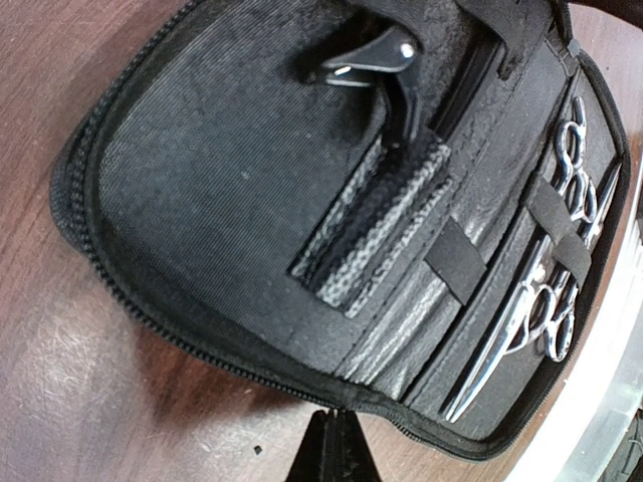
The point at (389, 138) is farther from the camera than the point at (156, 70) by 1 in.
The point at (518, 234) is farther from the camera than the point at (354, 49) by 2 in.
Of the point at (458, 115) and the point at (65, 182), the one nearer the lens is the point at (65, 182).
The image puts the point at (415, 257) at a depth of 4 in.
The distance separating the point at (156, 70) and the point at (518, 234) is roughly 5 in.
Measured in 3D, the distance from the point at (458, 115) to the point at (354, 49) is 2 in.
